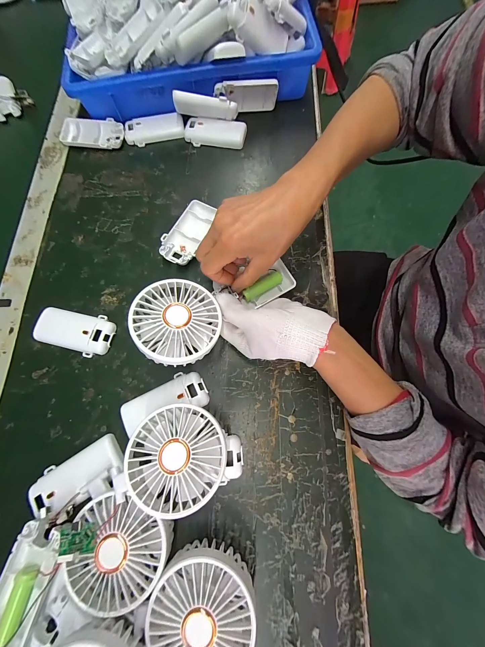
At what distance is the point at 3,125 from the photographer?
44.6 cm

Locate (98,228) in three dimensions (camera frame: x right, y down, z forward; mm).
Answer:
(-206, -135, 349)

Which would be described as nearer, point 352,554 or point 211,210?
point 352,554

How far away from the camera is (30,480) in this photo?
0.26 metres

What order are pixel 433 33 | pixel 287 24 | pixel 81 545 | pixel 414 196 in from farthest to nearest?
1. pixel 414 196
2. pixel 287 24
3. pixel 433 33
4. pixel 81 545

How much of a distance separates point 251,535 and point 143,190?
0.46 metres

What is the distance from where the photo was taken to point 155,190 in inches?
14.35

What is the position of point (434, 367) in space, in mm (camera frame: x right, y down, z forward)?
(197, 45, 251)

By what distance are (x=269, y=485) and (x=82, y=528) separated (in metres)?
0.17

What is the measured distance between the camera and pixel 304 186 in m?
0.22

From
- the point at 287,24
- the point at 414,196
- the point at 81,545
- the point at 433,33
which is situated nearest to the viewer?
the point at 81,545

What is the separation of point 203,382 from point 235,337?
0.215ft

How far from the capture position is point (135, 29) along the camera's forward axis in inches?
13.00

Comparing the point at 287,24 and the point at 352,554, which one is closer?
the point at 352,554

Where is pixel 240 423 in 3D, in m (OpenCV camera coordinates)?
(-0.002, 0.110, 0.270)

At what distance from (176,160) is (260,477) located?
45.1 centimetres

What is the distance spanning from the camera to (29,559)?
0.23 meters

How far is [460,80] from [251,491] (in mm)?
425

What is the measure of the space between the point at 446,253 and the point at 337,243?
1.06 meters

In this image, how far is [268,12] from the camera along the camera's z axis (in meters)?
0.32

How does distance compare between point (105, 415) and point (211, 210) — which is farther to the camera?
point (211, 210)

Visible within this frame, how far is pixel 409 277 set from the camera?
1.118ft

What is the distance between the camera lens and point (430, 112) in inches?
9.43
